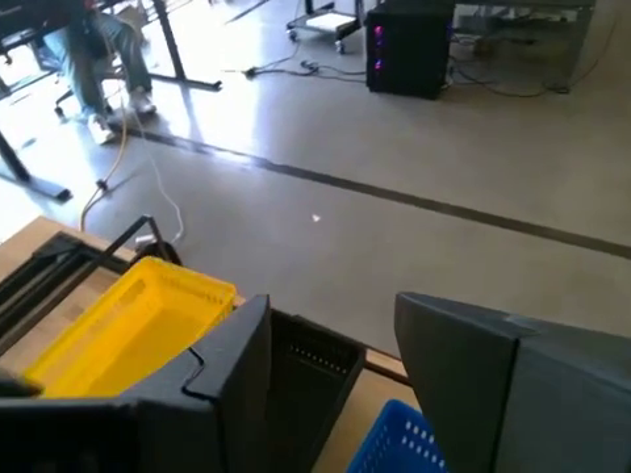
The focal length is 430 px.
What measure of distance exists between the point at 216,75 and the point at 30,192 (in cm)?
161.4

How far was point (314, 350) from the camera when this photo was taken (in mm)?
441

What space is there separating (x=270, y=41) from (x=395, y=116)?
1.730m

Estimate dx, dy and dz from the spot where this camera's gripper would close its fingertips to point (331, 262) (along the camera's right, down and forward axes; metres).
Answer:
(0.062, 0.089, 1.694)

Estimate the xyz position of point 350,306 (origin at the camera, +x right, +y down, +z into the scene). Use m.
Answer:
(0.131, 0.268, 1.631)

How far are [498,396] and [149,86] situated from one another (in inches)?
137.38

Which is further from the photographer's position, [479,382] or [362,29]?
[362,29]

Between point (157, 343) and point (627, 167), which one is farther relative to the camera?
point (627, 167)

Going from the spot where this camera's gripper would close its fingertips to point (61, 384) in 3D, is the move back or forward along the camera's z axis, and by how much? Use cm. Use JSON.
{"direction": "forward", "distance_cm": 32.7}

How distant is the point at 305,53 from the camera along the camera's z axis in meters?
3.490

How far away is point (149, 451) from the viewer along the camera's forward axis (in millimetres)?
35

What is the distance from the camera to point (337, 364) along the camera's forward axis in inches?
17.05

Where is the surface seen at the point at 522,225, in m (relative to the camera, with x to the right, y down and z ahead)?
(0.893, -0.048, 1.876)

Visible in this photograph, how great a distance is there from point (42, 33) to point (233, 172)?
3.759 ft

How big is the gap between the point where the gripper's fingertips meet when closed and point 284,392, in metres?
0.371

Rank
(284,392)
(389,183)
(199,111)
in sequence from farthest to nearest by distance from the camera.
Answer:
(199,111), (389,183), (284,392)

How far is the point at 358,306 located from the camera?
1.629 meters

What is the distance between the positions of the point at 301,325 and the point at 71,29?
290.0 centimetres

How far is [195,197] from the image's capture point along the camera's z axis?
7.198ft

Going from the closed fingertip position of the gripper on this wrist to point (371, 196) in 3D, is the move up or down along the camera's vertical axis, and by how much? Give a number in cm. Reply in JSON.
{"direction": "up", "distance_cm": 21.4}

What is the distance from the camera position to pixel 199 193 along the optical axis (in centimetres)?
222.0

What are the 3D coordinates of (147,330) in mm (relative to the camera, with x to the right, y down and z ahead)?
(-210, 118, 522)

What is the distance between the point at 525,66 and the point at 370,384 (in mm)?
3150

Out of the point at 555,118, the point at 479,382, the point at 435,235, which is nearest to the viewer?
the point at 479,382

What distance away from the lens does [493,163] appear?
7.248 ft

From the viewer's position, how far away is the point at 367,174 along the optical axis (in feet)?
7.283

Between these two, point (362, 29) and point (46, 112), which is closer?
point (46, 112)
